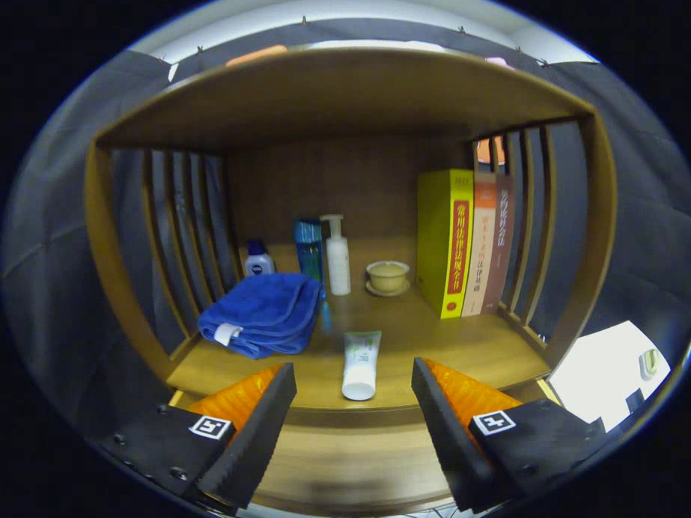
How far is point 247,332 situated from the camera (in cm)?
30.2

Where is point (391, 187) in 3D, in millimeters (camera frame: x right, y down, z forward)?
(90, -162, 451)

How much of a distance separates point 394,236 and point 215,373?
426mm

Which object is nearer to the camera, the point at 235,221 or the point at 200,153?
the point at 200,153

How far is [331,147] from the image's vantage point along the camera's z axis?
1.397 ft

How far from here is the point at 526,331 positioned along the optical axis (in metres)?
0.281

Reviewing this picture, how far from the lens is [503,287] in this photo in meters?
0.357

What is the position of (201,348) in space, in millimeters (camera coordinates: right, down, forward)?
(-231, 160, 306)

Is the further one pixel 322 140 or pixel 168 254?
pixel 322 140

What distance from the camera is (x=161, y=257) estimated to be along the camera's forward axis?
0.900ft

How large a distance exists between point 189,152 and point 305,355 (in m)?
0.424

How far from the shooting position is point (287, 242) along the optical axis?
19.68 inches

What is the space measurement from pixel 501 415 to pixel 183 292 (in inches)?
16.11

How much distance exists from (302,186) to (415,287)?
340mm

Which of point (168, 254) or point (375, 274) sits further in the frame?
point (375, 274)

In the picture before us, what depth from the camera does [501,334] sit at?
30.6cm

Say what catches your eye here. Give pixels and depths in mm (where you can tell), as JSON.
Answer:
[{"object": "tube", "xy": [361, 364], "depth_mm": 243}, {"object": "shelf", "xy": [437, 343], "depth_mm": 312}, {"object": "open-fronted brown wooden cabinet", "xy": [347, 96]}, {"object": "drawer", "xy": [347, 459]}]

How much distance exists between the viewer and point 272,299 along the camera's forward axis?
0.349m
